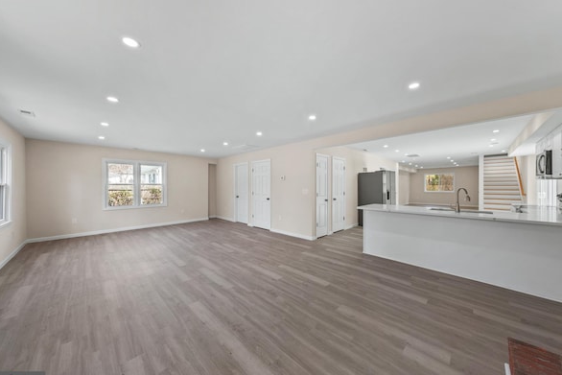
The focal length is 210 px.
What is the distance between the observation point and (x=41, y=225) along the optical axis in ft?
17.1

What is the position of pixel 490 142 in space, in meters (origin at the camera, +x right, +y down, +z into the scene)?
(5.40, -1.16, 5.16)

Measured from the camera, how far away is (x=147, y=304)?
244 cm

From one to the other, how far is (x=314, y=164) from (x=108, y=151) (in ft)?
19.4

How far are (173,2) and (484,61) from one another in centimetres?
269

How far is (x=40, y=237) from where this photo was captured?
522cm

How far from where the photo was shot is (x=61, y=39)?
1.71 m

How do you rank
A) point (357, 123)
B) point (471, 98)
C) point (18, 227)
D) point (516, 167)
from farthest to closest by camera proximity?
1. point (516, 167)
2. point (18, 227)
3. point (357, 123)
4. point (471, 98)

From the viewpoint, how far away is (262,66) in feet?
6.81

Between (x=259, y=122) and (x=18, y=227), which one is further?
(x=18, y=227)

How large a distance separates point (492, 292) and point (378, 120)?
2.92 meters

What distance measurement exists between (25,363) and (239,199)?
19.8 feet

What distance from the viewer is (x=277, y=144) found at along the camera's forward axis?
18.9 ft

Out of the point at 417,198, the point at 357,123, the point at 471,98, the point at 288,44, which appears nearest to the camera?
the point at 288,44

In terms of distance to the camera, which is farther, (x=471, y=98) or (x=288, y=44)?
(x=471, y=98)

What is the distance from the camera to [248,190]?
23.3ft

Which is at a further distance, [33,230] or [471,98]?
[33,230]

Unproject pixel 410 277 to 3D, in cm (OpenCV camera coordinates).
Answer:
(196, 135, 303)

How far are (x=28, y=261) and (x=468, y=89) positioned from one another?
7.42 m

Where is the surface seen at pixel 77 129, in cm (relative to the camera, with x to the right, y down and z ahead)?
(-412, -117, 431)

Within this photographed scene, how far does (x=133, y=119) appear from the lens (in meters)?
3.66

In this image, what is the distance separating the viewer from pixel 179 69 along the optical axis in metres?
2.14

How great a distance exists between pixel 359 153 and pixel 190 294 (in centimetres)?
628
